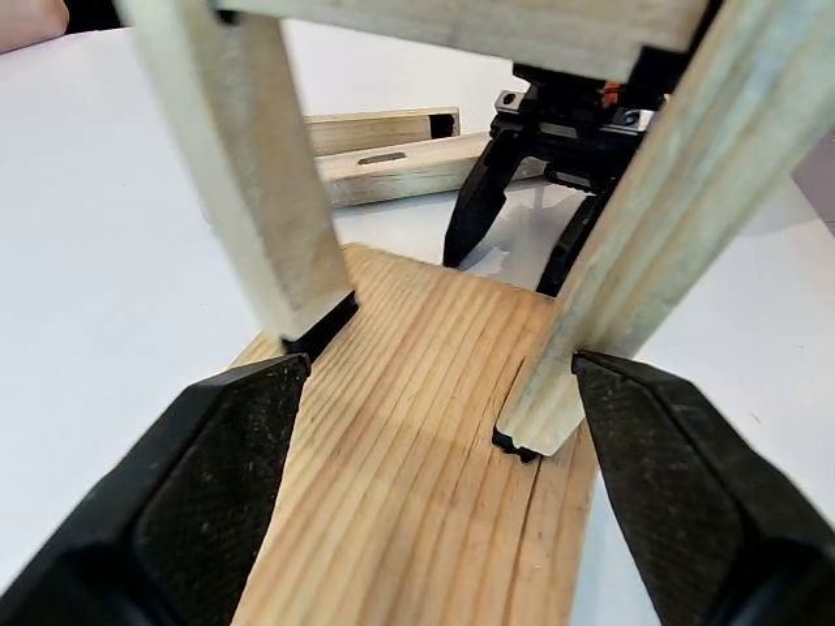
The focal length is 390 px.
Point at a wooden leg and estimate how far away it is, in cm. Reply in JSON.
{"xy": [222, 77], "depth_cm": 9.1}
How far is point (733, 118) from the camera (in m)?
0.061
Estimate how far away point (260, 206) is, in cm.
11.4
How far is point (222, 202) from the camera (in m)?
0.113
